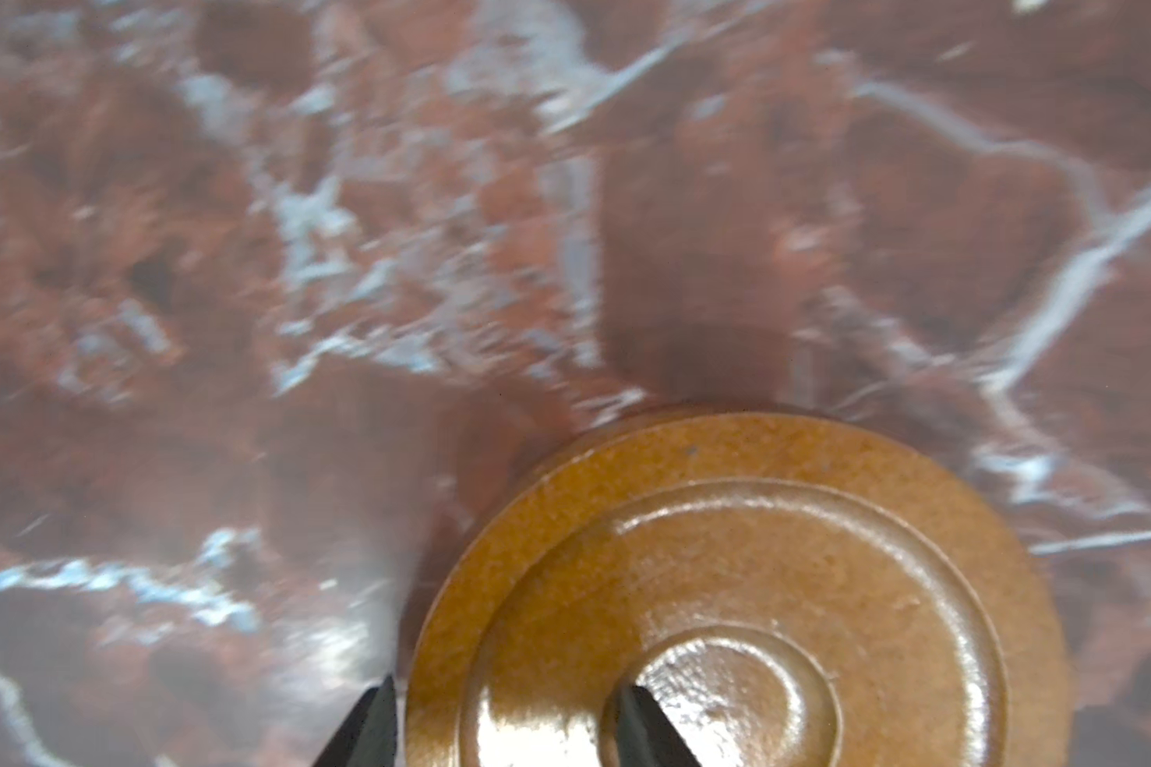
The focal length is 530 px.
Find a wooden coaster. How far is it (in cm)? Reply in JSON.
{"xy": [759, 562], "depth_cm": 8.5}
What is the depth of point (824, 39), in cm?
7.9
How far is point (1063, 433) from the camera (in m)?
0.088
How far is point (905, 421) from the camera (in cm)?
8.8
